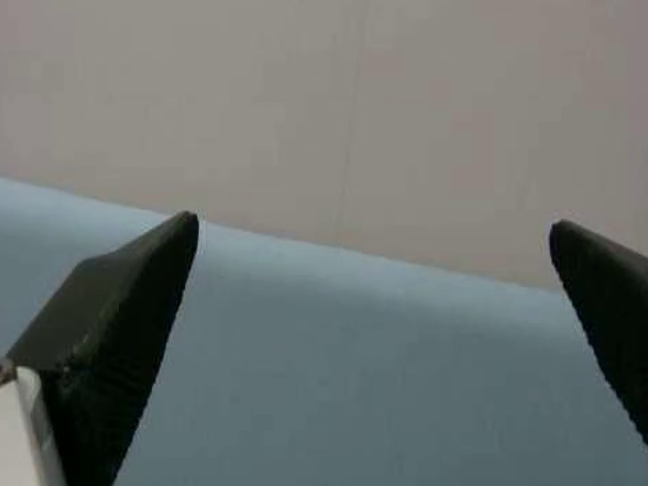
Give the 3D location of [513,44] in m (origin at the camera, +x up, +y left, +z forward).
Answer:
(0.237, -0.303, 0.700)

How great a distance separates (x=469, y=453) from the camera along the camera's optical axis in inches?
24.20

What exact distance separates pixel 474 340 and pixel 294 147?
36.1cm

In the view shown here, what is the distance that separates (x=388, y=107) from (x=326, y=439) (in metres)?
0.40

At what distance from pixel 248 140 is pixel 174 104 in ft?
0.42

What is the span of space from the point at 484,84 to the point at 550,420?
1.288 feet

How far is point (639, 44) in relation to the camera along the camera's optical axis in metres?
0.68

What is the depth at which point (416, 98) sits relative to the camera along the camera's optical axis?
2.358 feet

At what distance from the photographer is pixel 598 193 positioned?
2.341ft

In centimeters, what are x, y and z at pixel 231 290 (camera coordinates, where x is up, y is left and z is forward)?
(-4.8, 12.4, 60.5)

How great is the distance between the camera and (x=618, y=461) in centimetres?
63.1

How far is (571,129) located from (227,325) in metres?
0.58

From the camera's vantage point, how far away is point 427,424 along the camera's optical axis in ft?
2.00

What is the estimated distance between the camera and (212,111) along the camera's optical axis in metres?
0.73

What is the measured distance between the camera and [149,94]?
2.409 feet

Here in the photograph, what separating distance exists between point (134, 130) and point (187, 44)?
0.451ft

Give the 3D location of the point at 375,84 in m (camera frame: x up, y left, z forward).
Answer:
(0.192, -0.083, 0.719)

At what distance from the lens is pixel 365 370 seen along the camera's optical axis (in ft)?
1.97
